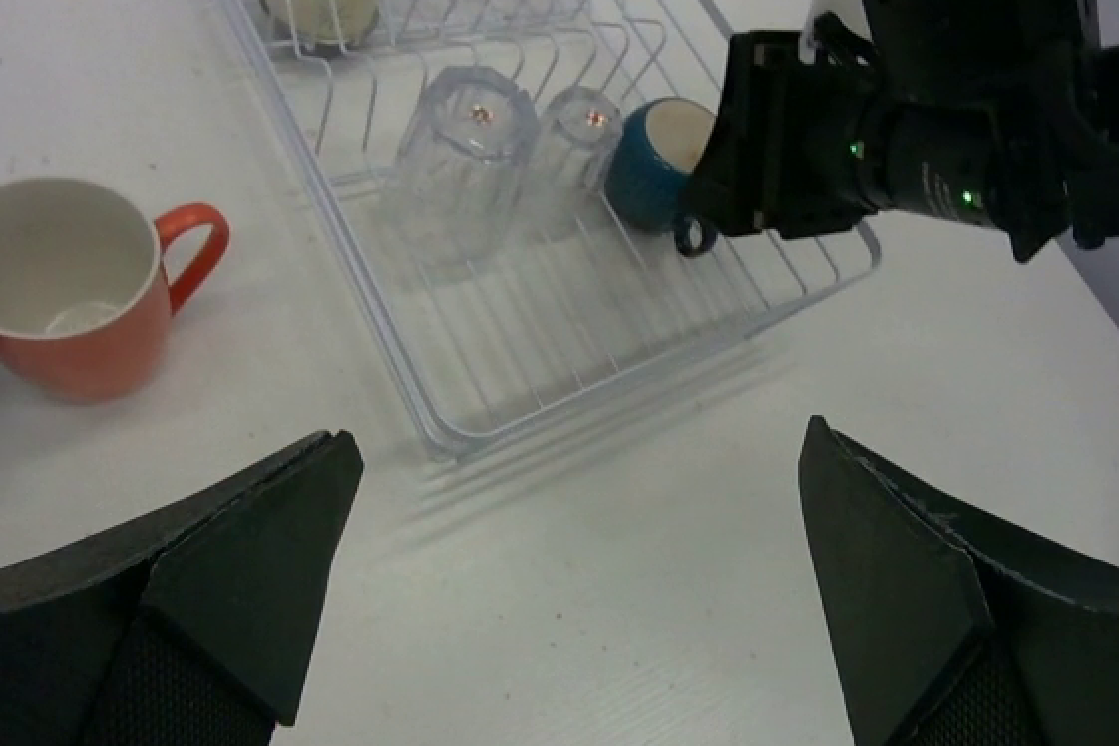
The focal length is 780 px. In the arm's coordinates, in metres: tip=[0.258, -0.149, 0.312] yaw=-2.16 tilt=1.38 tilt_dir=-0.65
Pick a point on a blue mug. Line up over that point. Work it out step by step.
Blue mug: pixel (667, 130)
Going straight down, the gripper lands at: (394, 685)
Offset right in the picture ≈ 0.119 m
Offset up in the picture ≈ 0.331 m
Picture right, in the arm's axes = (cos(yaw), sin(yaw)) = (cos(-2.16), sin(-2.16)) = (-0.556, -0.831)
Picture up, in the arm's axes = (-sin(yaw), cos(yaw)) = (0.831, -0.556)
Move = offset right · picture right + offset up · picture up = 0.119 · (-0.556, -0.831) + 0.331 · (0.831, -0.556) = (0.209, -0.283) m
Target = tip + move = (0.258, -0.149) + (0.209, -0.283) = (0.467, -0.432) m
Length of the move = √(0.209² + (-0.283)²) = 0.352 m
Lined up before the move (within 0.02 m)? 0.352 ≥ 0.02, so no
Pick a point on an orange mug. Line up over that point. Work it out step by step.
Orange mug: pixel (68, 294)
Going straight down, the gripper lands at: (394, 685)
Offset right in the picture ≈ -0.190 m
Offset up in the picture ≈ 0.170 m
Picture right, in the arm's axes = (cos(yaw), sin(yaw)) = (cos(-2.16), sin(-2.16)) = (-0.556, -0.831)
Picture up, in the arm's axes = (-sin(yaw), cos(yaw)) = (0.831, -0.556)
Move = offset right · picture right + offset up · picture up = -0.190 · (-0.556, -0.831) + 0.170 · (0.831, -0.556) = (0.247, 0.063) m
Target = tip + move = (0.258, -0.149) + (0.247, 0.063) = (0.505, -0.086) m
Length of the move = √(0.247² + 0.063²) = 0.255 m
Lined up before the move (within 0.02 m)? 0.255 ≥ 0.02, so no
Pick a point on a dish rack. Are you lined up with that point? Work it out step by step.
Dish rack: pixel (499, 348)
Going straight down, the gripper lands at: (394, 685)
Offset right in the picture ≈ 0.037 m
Offset up in the picture ≈ 0.199 m
Picture right, in the arm's axes = (cos(yaw), sin(yaw)) = (cos(-2.16), sin(-2.16)) = (-0.556, -0.831)
Picture up, in the arm's axes = (-sin(yaw), cos(yaw)) = (0.831, -0.556)
Move = offset right · picture right + offset up · picture up = 0.037 · (-0.556, -0.831) + 0.199 · (0.831, -0.556) = (0.145, -0.141) m
Target = tip + move = (0.258, -0.149) + (0.145, -0.141) = (0.403, -0.290) m
Length of the move = √(0.145² + (-0.141)²) = 0.202 m
Lined up (within 0.02 m)? 0.202 ≥ 0.02, so no
